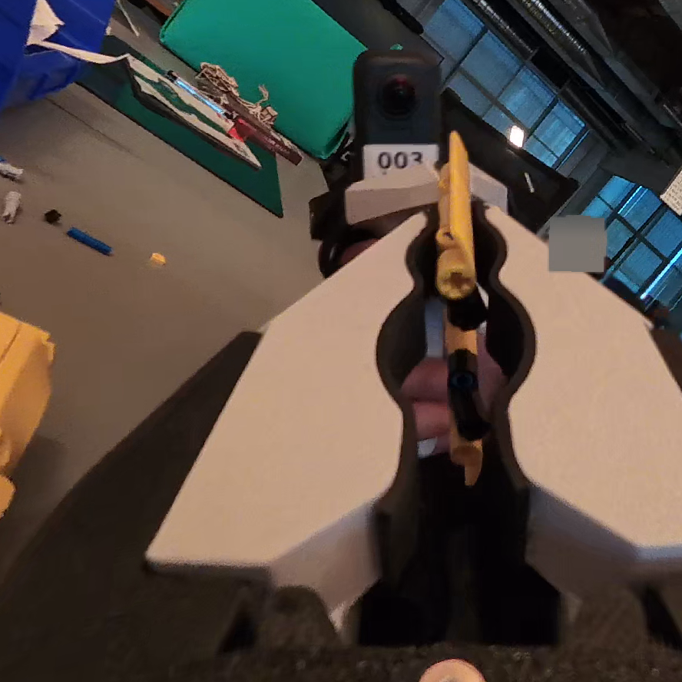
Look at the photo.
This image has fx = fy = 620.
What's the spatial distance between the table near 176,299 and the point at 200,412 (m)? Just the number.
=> 0.325
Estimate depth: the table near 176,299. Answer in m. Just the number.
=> 0.402
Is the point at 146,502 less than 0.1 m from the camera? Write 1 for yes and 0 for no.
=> 1
